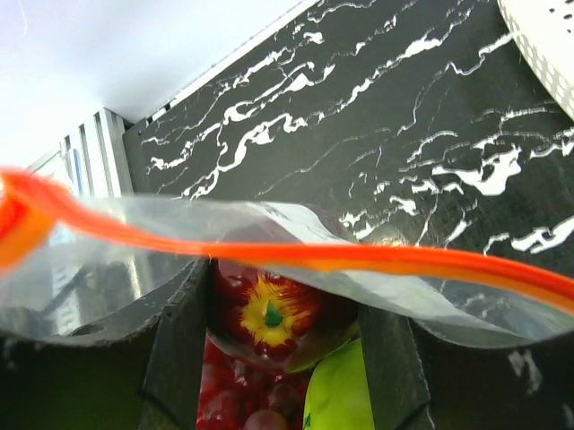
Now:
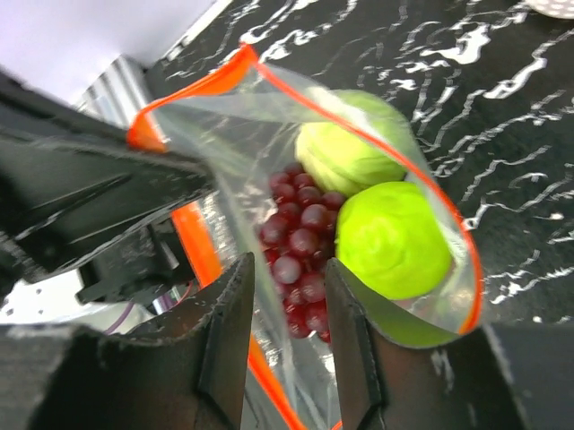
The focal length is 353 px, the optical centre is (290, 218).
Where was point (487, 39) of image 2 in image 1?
[520, 169]
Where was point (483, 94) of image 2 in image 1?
[510, 241]
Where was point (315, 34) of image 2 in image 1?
[306, 123]
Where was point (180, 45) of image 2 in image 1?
[166, 107]
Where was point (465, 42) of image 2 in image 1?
[491, 167]
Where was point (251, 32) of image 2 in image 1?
[237, 108]
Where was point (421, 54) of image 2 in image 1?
[432, 171]
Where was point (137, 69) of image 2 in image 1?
[119, 125]
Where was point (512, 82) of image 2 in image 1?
[551, 234]
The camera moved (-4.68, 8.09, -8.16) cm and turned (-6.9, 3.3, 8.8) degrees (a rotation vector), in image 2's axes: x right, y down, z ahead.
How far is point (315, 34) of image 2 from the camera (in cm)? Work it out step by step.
Same point in image 1: (306, 123)
Lens distortion: small
Without the rotation = (306, 123) rotated by (6.9, -3.3, -8.8) degrees = (267, 76)
Shift in x = 267 - 315 = -48 px
Pixels from centre = 267 - 290 = -23 px
Depth = (focal length · move right - pixels from centre · move ahead) / shift = (353 · (-4.68) - (-23) · (-8.16)) / (-48) = (-1652.04 - 187.68) / (-48) = -1839.72 / (-48) = 38.3 cm
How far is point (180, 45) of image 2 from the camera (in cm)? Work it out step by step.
Same point in image 1: (166, 107)
Lens distortion: small
Without the rotation = (166, 107) rotated by (6.9, -3.3, -8.8) degrees = (116, 79)
Shift in x = 116 - 180 = -64 px
Pixels from centre = 116 - 290 = -174 px
Depth = (focal length · move right - pixels from centre · move ahead) / shift = (353 · (-4.68) - (-174) · (-8.16)) / (-64) = (-1652.04 - 1419.84) / (-64) = -3071.88 / (-64) = 48.0 cm
